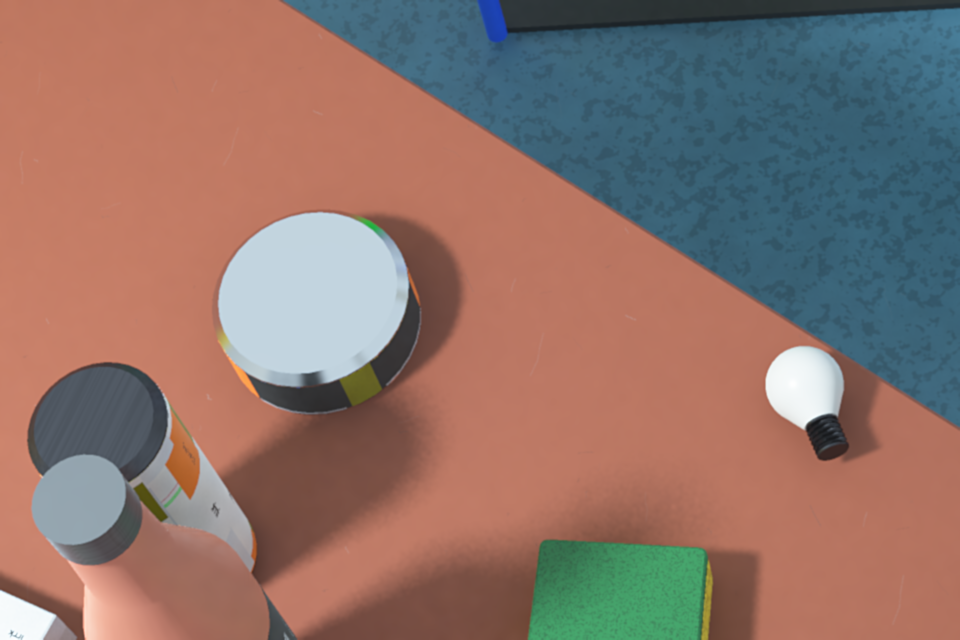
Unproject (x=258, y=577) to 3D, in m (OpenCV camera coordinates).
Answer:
(-0.091, 0.106, 0.915)

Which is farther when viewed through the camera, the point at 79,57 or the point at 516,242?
the point at 79,57

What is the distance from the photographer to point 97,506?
2.230 ft

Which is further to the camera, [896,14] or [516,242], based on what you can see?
[896,14]

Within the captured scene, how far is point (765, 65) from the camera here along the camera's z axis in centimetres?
176.9

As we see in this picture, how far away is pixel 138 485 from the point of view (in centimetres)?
80.3

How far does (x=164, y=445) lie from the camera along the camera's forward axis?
2.641ft

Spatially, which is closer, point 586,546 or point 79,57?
point 586,546

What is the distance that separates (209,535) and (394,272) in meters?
0.199

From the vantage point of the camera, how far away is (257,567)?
36.10 inches

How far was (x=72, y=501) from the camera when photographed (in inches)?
26.85

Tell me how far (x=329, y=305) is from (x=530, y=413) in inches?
3.75

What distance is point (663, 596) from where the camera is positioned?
2.788 ft

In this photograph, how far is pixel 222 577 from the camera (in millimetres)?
746

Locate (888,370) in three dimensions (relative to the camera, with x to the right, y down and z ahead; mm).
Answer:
(298, 37, 1626)

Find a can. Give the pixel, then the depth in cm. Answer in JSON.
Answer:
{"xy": [317, 311], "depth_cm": 92.9}

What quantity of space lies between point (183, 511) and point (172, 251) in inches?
7.58

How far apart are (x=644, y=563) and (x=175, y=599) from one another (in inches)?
8.24
